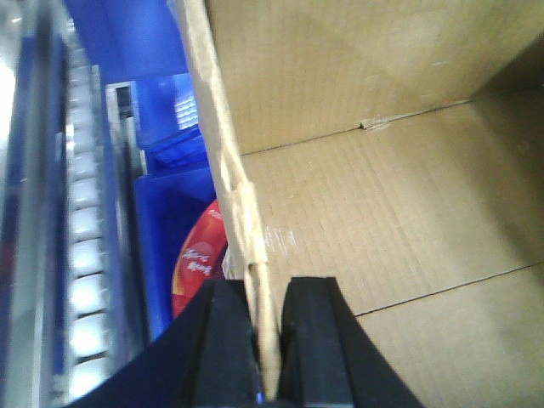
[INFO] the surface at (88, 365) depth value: 36 cm.
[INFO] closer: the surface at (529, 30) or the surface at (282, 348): The surface at (282, 348).
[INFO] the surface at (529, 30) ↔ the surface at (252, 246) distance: 31 cm.
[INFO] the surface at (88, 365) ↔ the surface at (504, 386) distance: 32 cm.
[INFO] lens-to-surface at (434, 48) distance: 30 cm.
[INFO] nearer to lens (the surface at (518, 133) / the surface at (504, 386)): The surface at (504, 386).
